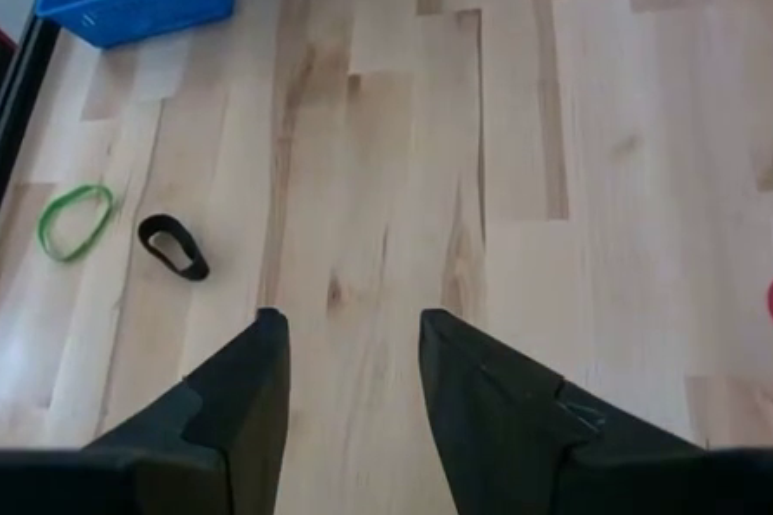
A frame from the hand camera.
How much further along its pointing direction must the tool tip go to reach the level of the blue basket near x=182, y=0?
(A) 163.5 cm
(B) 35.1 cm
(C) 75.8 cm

(B) 35.1 cm

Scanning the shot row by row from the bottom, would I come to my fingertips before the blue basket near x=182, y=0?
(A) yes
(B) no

(A) yes

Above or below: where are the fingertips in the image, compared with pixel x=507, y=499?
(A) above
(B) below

(A) above

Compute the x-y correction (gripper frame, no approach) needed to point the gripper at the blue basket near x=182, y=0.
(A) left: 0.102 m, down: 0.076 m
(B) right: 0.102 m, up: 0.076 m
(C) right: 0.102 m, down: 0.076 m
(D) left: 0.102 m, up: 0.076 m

(D) left: 0.102 m, up: 0.076 m

